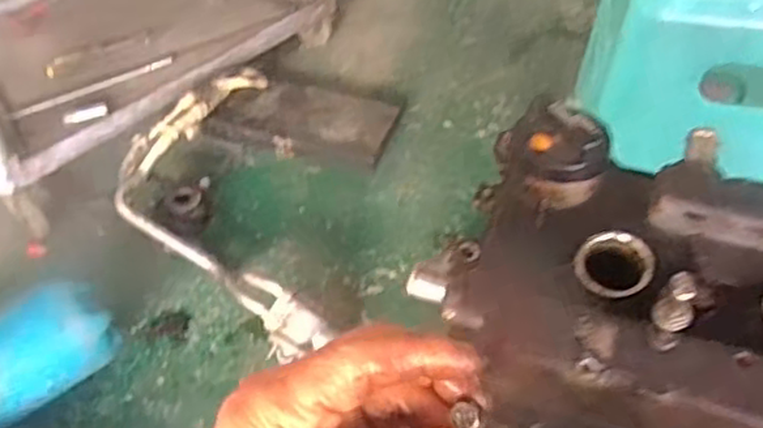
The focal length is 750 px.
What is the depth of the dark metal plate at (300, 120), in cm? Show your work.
Opposite edges: (219, 105), (388, 138)
Actual size ~ 29.9 cm
Apparent size = sqrt((388 - 219)**2 + (138 - 105)**2) = 172 px
Distance from the camera = focal length * actual size / apparent size = 750 * 29.9 / 172 = 130.4 cm
